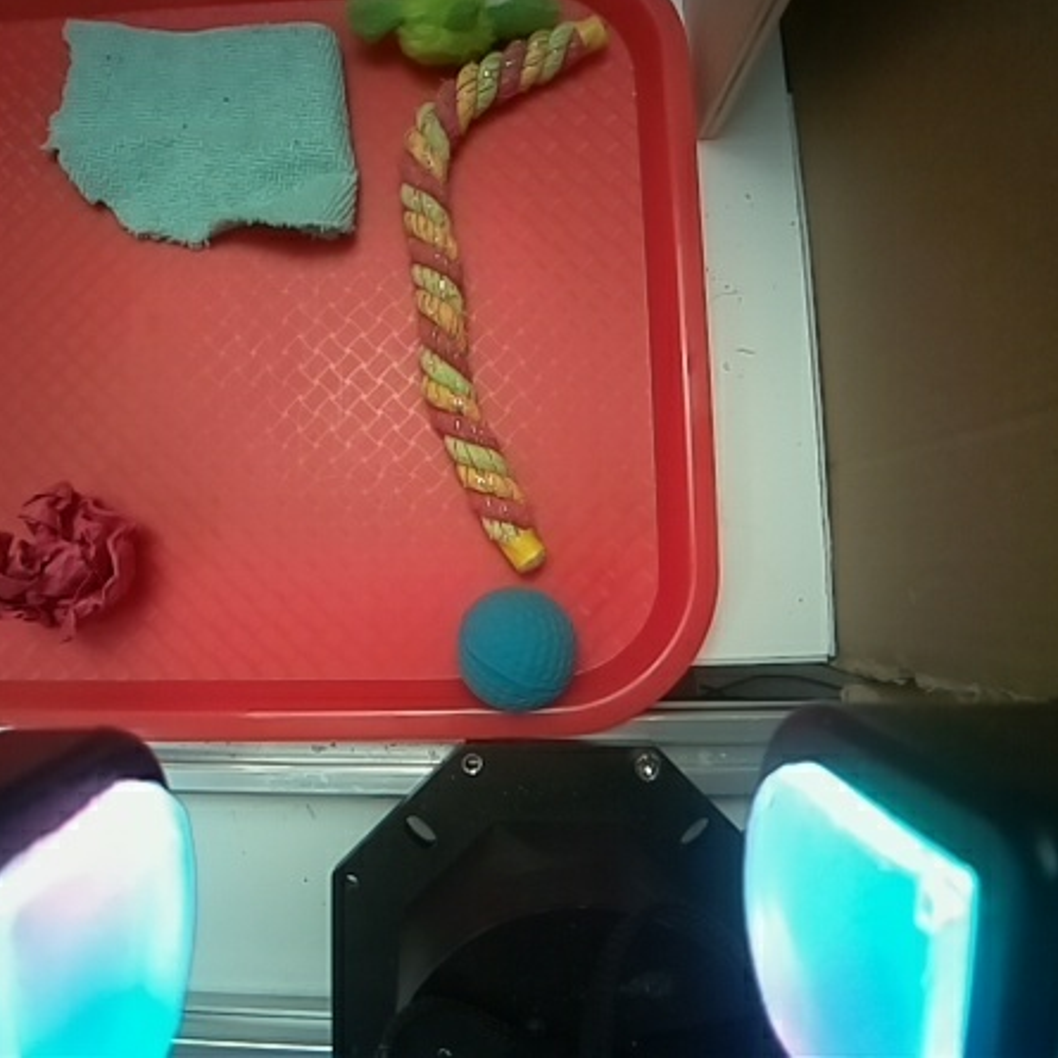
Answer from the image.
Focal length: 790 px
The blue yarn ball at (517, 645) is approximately 3.8 centimeters in width.
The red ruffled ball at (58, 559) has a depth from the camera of 26.3 centimeters.
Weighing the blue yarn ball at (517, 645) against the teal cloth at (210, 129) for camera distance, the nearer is the blue yarn ball.
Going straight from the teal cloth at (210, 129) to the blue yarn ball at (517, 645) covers 22.3 centimeters.
